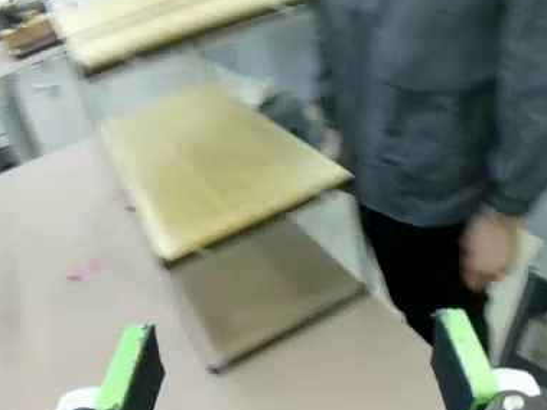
Prompt: I'm trying to tell which is farther from the camera, the pink scrap at (85, 269) or the shelf at (202, 159).
Response: pink scrap

Prompt: Tell me how far into the scene point (74, 103) sits, measured from the camera. Use centimetres. Just the number.
Response: 388.0

Prompt: is the camera less than 50 cm away from point (494, 234)
Yes or no?
Response: no

Prompt: What's the z-distance of point (443, 18) from the camera (centimetres)? Just the number.
Response: 53.6

Prompt: Depth reading at point (15, 396) (centimetres)? Just the number.
Response: 55.6

Prompt: Camera distance of point (344, 312) (centimetres)? Just the number.
Response: 58.2

Prompt: Camera-to-point (471, 28) range (centimetres)? Just the number.
Response: 53.6

Prompt: How far does the camera sit from point (440, 20) (centimetres)? Just the number.
Response: 53.9

